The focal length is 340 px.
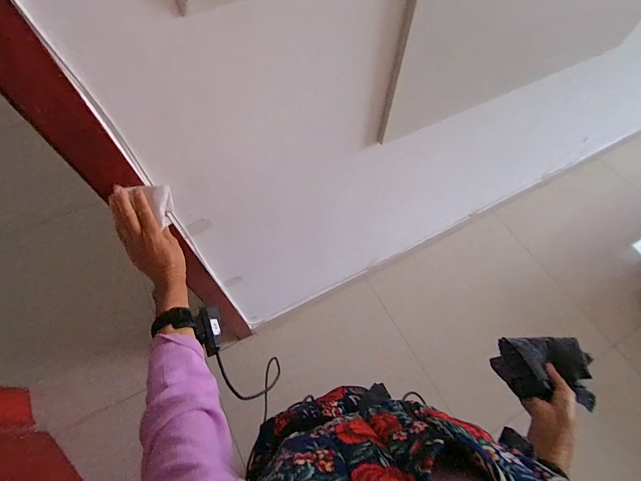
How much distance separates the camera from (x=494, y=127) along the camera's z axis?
1614 millimetres

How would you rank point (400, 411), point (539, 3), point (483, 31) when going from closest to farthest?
point (400, 411), point (539, 3), point (483, 31)

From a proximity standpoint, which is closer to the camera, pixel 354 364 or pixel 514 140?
pixel 354 364

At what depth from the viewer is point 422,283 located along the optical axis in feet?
5.28

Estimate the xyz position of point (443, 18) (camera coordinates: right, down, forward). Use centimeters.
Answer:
(51.9, -93.7, 144.4)

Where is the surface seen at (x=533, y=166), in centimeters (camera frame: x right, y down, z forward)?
(105.6, -36.8, 170.2)

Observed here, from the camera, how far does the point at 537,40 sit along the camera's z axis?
1226 millimetres

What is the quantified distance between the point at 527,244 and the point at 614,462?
3.217ft

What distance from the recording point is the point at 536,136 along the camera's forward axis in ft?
5.50

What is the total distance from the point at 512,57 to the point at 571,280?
1090 millimetres

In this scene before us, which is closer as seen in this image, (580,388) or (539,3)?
(580,388)

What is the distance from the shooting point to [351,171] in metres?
1.51

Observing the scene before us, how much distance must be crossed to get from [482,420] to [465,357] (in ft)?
0.80

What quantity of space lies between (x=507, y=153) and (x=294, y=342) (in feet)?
4.47

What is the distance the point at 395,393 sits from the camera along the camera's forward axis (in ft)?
4.61

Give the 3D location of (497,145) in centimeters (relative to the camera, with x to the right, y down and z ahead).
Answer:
(85.2, -45.9, 164.9)

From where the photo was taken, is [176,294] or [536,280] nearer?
[176,294]

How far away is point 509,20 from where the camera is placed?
1.29 meters

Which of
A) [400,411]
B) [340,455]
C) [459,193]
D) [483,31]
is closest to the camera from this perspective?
[340,455]

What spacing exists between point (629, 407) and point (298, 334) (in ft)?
4.63

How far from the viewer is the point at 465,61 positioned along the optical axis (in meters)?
1.49

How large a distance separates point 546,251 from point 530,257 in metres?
0.15

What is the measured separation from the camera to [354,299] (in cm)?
155.8
